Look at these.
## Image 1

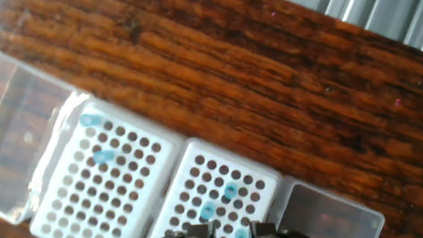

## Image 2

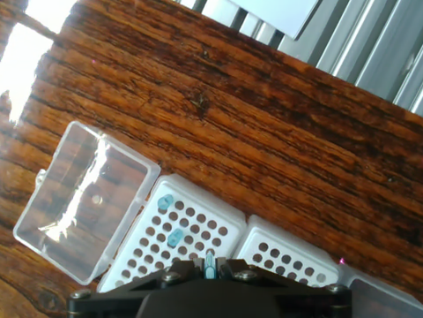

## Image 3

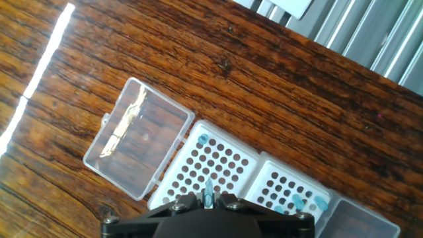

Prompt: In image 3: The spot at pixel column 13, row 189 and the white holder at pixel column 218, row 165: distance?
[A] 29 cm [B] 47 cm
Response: A

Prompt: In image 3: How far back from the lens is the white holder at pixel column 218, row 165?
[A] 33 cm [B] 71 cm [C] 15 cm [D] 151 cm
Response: A

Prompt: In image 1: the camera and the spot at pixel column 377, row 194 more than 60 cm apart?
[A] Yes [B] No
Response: B

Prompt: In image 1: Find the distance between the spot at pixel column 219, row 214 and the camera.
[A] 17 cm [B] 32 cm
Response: B

